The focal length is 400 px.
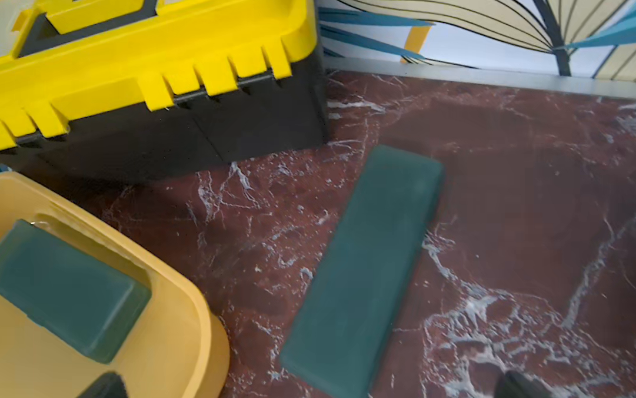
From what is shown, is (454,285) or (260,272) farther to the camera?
(260,272)

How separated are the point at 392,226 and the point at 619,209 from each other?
176 millimetres

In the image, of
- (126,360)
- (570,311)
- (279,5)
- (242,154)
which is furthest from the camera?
(242,154)

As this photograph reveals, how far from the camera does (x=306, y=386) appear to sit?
321 millimetres

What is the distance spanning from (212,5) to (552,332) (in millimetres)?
325

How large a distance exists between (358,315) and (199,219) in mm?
196

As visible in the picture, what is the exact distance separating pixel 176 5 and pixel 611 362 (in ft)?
1.26

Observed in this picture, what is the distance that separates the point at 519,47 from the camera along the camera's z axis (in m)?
0.40

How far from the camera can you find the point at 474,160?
1.211 feet

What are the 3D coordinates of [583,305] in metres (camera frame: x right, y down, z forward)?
(0.191, 0.071, 0.299)

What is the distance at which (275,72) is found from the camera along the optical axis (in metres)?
0.29

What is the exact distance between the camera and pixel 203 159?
0.42 metres

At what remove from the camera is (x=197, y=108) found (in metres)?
0.33

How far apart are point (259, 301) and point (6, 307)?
28.3cm

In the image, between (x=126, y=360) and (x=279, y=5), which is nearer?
(x=279, y=5)

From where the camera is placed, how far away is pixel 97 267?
1.231ft

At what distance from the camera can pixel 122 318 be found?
0.35m

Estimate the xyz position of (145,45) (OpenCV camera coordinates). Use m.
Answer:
(-0.130, -0.108, 0.285)

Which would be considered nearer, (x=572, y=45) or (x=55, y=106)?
(x=55, y=106)

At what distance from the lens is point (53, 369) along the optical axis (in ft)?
1.23

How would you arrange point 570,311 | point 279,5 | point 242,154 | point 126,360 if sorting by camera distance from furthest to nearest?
1. point 242,154
2. point 126,360
3. point 570,311
4. point 279,5

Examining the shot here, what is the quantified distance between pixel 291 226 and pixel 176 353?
14.3cm

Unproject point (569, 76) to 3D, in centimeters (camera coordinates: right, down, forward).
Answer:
(25.5, -11.7, 40.4)
